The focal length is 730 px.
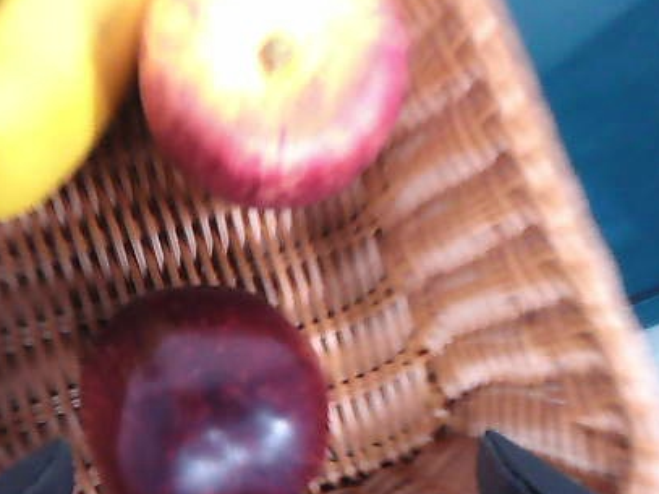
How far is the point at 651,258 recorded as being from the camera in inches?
10.68

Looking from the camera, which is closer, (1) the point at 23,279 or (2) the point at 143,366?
(2) the point at 143,366

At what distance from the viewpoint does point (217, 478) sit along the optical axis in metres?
0.161

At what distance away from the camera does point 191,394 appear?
0.521 ft

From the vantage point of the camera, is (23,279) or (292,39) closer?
(292,39)

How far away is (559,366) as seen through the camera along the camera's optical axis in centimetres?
20.1

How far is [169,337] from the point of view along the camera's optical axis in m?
0.162

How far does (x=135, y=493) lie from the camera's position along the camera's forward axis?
162 mm

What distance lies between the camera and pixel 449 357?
9.13 inches

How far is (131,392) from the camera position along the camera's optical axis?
0.522 feet

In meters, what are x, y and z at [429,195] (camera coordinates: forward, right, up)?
(0.223, 0.030, 0.015)

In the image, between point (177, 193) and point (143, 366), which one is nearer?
point (143, 366)

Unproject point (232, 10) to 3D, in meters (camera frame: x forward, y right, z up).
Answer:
(0.177, -0.023, 0.056)

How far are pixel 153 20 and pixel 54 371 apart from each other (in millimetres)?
104

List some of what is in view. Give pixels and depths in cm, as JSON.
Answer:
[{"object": "red apple", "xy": [276, 59], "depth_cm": 17.7}, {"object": "banana", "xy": [31, 52], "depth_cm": 17.5}, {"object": "wicker basket", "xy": [523, 263], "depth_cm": 20.3}, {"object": "plum", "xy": [204, 410], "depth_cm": 15.9}]

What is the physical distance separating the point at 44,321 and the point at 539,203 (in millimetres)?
144

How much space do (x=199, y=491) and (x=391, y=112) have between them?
0.101 metres

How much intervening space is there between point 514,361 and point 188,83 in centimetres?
11.7
